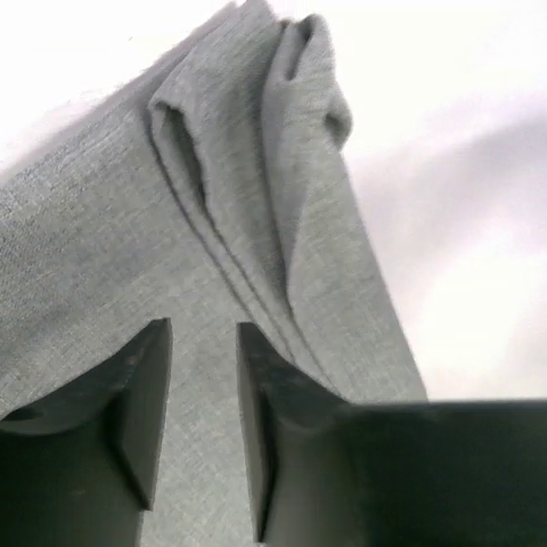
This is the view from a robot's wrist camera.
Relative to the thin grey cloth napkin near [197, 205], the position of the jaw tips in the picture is lower.
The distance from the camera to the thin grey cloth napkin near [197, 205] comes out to 18.5cm.
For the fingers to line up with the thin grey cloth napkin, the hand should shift 0.3cm left.
